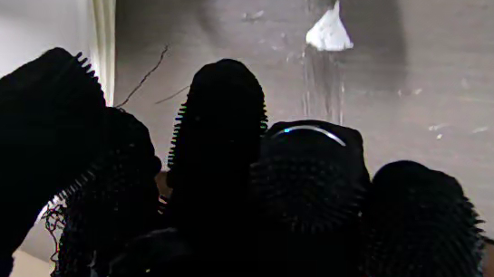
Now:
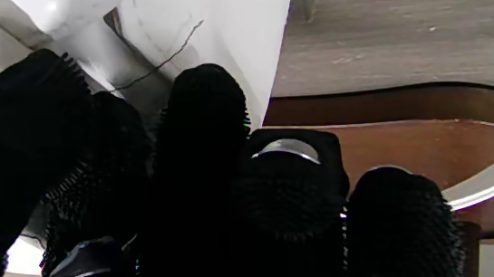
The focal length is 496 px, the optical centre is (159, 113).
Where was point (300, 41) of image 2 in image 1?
hidden
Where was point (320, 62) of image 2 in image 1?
hidden
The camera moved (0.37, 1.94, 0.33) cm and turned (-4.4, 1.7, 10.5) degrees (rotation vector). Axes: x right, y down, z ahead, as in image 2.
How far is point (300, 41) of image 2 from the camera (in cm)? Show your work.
Match in image 1: hidden, so can't triangulate
Estimated depth ≈ 18.1 cm
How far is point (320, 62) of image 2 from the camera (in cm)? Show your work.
Match in image 1: hidden, so can't triangulate
Estimated depth ≈ 18.9 cm
